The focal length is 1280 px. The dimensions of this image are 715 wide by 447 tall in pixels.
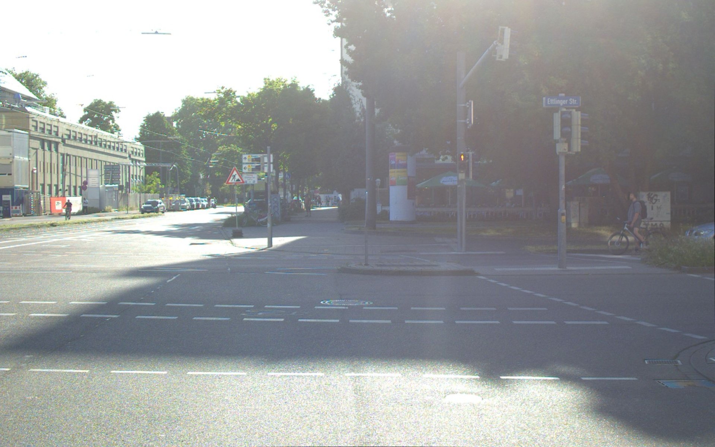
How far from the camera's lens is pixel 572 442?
8.55m

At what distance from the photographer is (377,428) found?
29.1ft

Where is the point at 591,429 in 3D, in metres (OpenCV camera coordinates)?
(1.66, 1.46, 8.92)

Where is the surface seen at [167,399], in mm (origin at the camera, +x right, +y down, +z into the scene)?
(-1484, 1420, 10094)

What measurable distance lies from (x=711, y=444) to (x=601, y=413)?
124 cm

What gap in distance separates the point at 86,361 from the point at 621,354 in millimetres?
5495

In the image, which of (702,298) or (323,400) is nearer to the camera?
(323,400)

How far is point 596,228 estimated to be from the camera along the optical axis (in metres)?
48.8

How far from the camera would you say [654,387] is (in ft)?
36.3

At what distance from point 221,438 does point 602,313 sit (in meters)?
10.3

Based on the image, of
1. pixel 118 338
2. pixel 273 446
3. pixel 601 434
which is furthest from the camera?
pixel 118 338

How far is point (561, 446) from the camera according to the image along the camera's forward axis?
27.6 feet

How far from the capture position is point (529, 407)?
9.90 m

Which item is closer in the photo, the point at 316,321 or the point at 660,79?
the point at 316,321

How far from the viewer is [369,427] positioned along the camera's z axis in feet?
29.4

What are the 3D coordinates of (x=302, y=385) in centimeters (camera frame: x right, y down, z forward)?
(-45, 141, 1085)

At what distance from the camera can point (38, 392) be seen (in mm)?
10246

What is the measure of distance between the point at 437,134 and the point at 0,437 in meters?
37.9

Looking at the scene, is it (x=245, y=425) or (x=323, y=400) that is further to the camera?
(x=323, y=400)

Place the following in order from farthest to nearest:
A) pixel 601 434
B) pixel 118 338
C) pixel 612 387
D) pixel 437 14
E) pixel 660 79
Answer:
1. pixel 437 14
2. pixel 660 79
3. pixel 118 338
4. pixel 612 387
5. pixel 601 434

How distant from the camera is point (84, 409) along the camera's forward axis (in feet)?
31.1

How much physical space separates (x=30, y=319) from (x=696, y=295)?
10344 millimetres

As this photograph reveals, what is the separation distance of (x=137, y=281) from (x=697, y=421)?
14.5 metres
